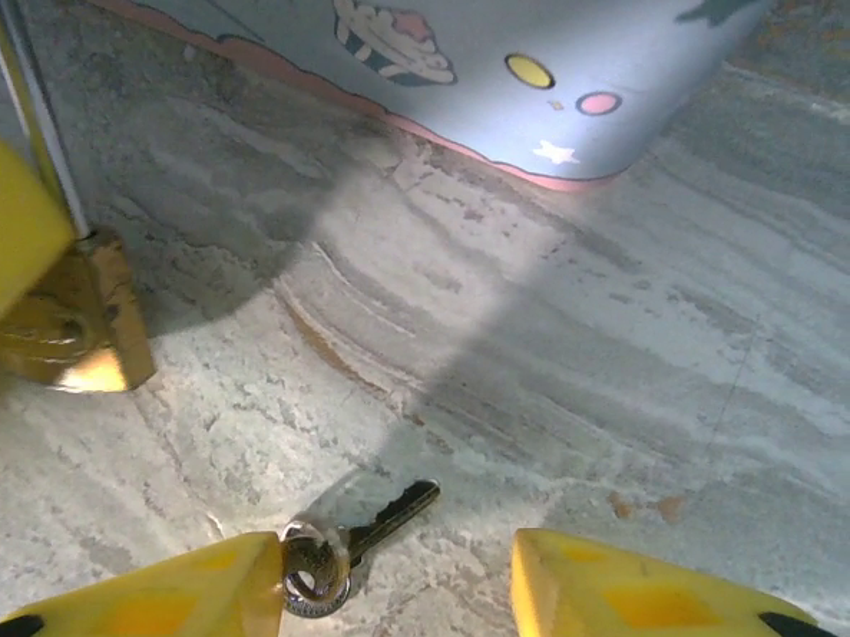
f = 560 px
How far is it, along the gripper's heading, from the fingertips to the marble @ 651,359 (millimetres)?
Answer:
12 mm
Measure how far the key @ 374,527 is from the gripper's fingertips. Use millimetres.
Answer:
7 mm
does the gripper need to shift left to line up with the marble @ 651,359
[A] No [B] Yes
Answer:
A
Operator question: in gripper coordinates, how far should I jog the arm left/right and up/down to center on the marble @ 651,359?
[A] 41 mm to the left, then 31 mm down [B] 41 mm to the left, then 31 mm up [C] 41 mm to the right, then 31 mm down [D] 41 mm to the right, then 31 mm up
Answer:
D
